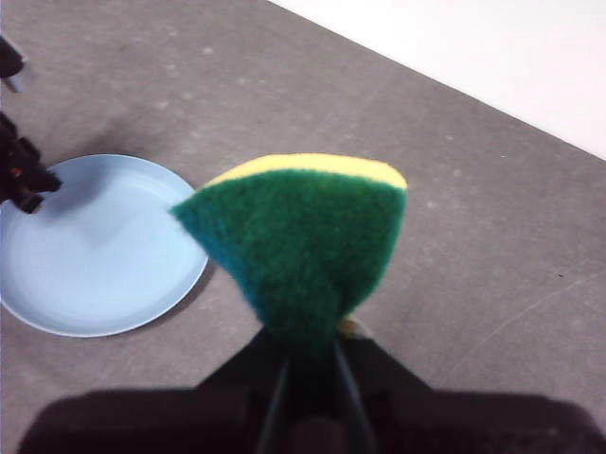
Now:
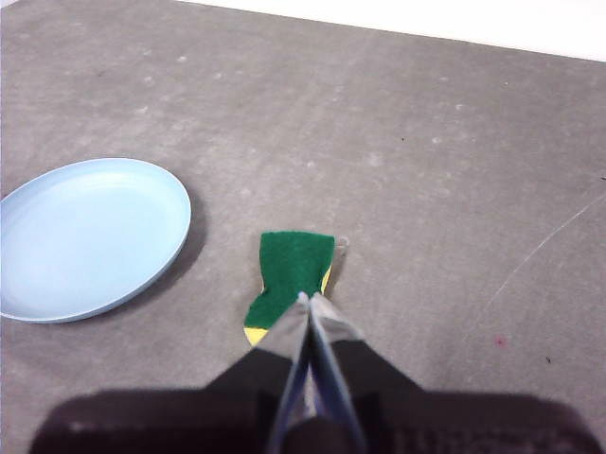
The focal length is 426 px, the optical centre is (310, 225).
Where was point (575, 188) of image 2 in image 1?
[536, 281]
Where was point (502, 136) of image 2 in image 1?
[487, 214]
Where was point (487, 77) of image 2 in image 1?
[487, 145]
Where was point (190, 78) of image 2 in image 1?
[213, 78]
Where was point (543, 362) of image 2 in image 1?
hidden
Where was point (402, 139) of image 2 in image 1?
hidden
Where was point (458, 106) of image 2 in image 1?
[457, 171]
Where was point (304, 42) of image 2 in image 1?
[329, 60]
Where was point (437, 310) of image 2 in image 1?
hidden
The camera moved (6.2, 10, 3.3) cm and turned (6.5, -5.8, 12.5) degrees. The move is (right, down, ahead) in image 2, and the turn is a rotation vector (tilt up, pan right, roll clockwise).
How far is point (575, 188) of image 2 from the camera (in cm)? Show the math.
Match in image 1: (536, 281)
Lens distortion: small
Without the rotation = (536, 281) rotated by (-6.5, 5.8, -12.5) degrees = (611, 276)
Shift in y = 276 - 188 = 88 px
Pixels from centre = 276 - 225 = 51 px
Depth = (focal length · move down - pixels from centre · move ahead) / shift = (426 · 10 - 51 · 3.3) / 88 = (4260 - 168.3) / 88 = 4091.7 / 88 = 46.5 cm
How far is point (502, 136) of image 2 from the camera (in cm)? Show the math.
Match in image 1: (487, 214)
Lens distortion: small
Without the rotation = (487, 214) rotated by (-6.5, 5.8, -12.5) degrees = (538, 218)
Shift in y = 218 - 136 = 82 px
Pixels from centre = 218 - 225 = -7 px
Depth = (focal length · move down - pixels from centre · move ahead) / shift = (426 · 10 - (-7) · 3.3) / 82 = (4260 - (-23.1)) / 82 = 4283.1 / 82 = 52.2 cm
